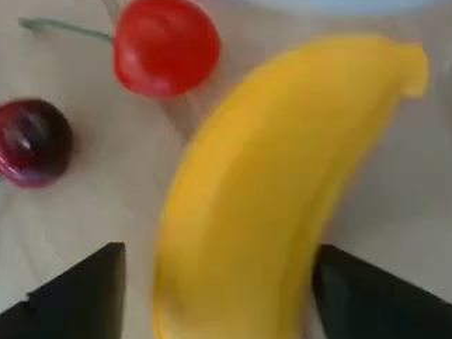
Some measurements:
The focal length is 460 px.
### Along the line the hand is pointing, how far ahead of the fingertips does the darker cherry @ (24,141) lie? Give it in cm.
0.9 cm

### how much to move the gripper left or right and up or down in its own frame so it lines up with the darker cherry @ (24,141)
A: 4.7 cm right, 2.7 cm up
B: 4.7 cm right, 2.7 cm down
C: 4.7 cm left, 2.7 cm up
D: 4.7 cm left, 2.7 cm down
C

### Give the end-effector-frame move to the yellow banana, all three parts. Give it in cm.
0.7 cm right, 2.0 cm up, 1.6 cm back

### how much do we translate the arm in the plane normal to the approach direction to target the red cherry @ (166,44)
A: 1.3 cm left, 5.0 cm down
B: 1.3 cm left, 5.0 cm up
B

